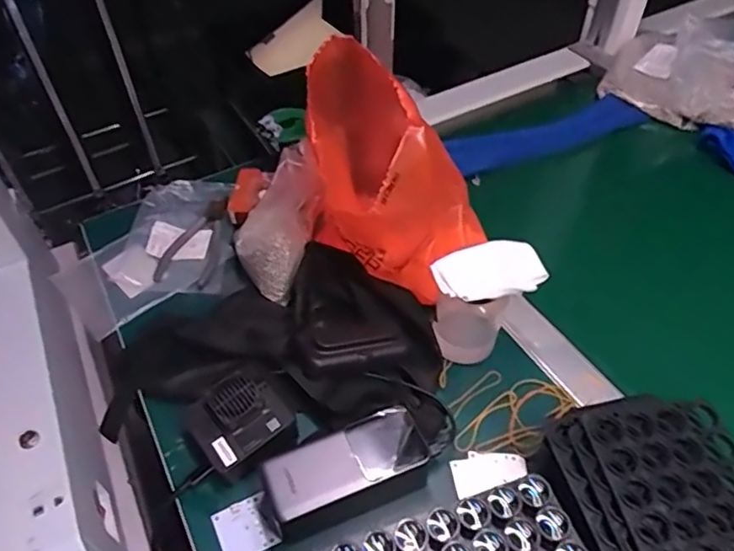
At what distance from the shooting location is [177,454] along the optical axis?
1.647ft

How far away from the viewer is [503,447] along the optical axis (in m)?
0.513

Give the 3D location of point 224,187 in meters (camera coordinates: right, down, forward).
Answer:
(-0.179, -0.110, 0.716)

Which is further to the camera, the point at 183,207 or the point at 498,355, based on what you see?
the point at 183,207

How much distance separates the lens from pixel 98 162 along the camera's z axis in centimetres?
159.1

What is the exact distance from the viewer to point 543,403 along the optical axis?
0.538m

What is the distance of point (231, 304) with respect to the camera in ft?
1.895

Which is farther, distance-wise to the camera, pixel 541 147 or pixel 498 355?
pixel 541 147

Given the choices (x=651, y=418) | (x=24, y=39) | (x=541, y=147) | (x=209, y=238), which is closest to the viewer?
(x=651, y=418)

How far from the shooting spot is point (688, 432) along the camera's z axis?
0.443 meters

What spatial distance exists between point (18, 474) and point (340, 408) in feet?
0.983

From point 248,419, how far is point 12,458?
232mm

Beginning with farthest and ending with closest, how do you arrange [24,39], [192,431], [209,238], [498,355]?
[24,39]
[209,238]
[498,355]
[192,431]

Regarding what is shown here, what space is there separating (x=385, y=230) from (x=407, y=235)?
0.104 feet

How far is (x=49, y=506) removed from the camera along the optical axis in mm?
486

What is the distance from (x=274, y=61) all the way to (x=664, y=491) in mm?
1145

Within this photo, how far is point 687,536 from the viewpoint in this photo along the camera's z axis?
0.402 m

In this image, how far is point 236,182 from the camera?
69.5 cm

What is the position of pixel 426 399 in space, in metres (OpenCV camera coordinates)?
(0.053, 0.113, 0.532)

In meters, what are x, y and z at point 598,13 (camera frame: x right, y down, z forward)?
(0.348, -0.395, 0.907)

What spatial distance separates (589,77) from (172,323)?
717 mm

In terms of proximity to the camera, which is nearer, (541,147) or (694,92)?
(694,92)

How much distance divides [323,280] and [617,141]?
1.682 feet
